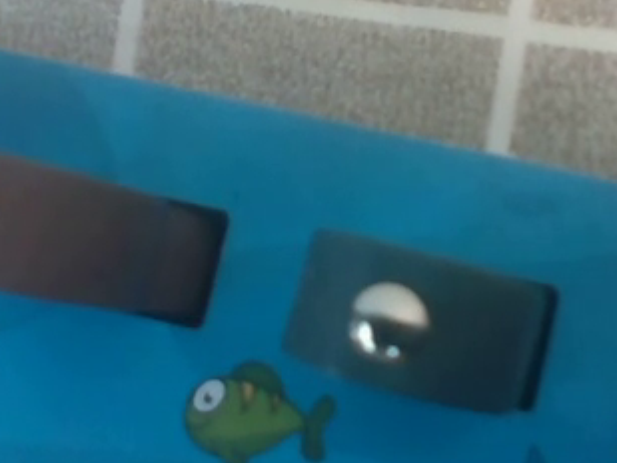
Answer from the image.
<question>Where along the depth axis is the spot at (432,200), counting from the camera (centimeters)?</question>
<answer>13.8</answer>
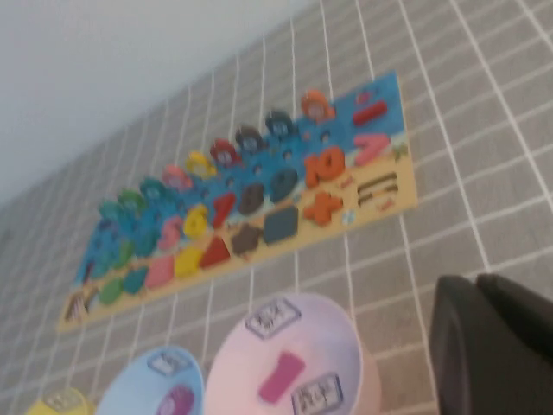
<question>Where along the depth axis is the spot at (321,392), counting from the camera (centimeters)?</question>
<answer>34.9</answer>
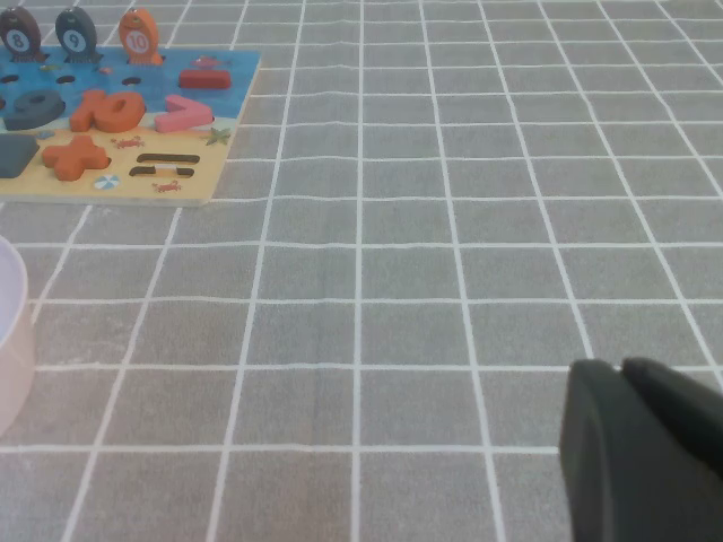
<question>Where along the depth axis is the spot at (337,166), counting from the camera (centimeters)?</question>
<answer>39.0</answer>
